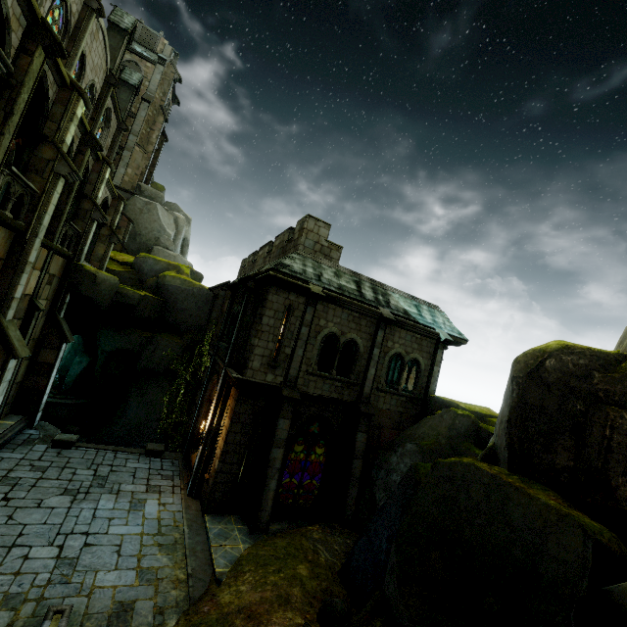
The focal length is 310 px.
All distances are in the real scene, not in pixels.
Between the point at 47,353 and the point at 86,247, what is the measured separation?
226 inches

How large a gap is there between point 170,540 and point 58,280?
13.4 metres

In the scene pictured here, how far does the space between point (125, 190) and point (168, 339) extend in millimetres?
17318

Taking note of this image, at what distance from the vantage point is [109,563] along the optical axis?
29.2 ft

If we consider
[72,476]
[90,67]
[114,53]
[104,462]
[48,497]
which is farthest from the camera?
[114,53]

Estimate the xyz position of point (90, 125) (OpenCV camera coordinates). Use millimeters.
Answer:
(-15285, -12866, 21500)

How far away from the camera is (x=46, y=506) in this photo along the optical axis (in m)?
10.5

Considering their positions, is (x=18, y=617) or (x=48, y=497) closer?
(x=18, y=617)

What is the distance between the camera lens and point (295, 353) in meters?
13.0

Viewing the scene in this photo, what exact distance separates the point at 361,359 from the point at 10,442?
15.9 metres

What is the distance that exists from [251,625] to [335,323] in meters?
9.71

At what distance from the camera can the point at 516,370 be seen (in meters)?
7.43

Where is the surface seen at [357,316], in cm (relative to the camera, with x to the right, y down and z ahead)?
(198, 16, 1427)

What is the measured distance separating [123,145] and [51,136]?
23653 mm

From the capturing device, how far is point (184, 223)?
119ft

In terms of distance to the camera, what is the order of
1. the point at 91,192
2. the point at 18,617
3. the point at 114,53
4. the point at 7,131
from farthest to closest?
the point at 114,53 → the point at 91,192 → the point at 7,131 → the point at 18,617

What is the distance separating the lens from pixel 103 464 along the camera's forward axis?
14.0 meters

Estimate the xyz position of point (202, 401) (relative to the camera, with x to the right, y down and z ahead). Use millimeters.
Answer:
(-6024, 4750, 16984)

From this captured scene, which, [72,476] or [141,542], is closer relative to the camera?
[141,542]

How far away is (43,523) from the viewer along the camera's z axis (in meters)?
9.70

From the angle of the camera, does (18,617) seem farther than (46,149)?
No

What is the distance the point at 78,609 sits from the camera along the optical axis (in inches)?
291

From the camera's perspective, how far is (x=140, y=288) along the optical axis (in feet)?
77.1
